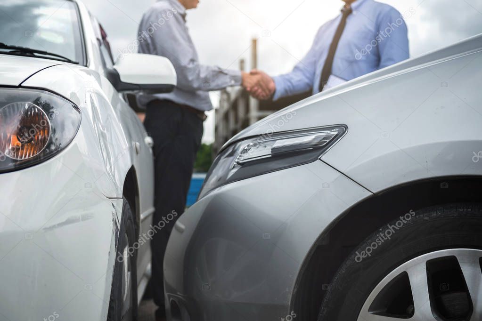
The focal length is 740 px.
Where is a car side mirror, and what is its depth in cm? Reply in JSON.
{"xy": [143, 74], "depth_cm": 260.5}
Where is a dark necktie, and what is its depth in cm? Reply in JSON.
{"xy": [334, 48], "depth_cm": 321.8}
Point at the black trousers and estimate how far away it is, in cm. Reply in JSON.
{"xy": [170, 174], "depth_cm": 328.3}
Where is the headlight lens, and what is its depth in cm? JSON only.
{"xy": [270, 154], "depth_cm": 222.0}
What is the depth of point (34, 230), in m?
1.910
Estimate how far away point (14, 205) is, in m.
1.904
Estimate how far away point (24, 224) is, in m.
1.905
